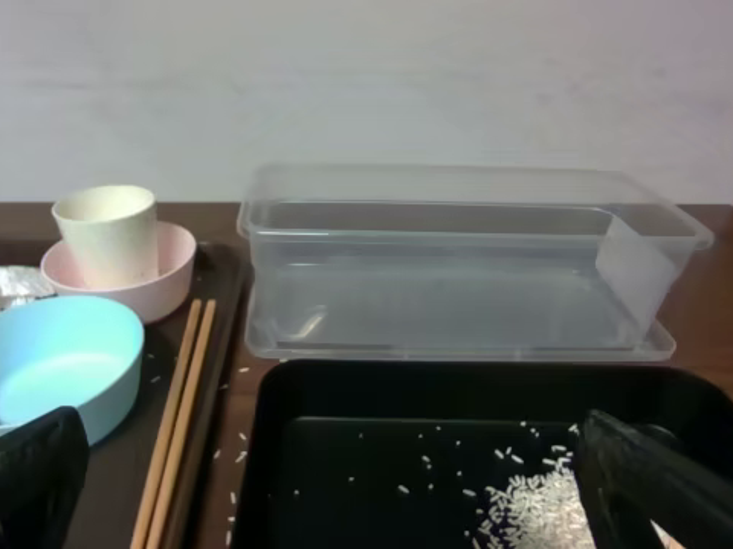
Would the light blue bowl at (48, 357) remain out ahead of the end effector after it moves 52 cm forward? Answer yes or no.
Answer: No
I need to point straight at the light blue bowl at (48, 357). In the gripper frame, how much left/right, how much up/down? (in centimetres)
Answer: left 19.4 and down 12.6
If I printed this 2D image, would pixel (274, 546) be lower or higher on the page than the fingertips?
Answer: Lower
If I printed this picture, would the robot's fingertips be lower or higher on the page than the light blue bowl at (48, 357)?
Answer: Lower
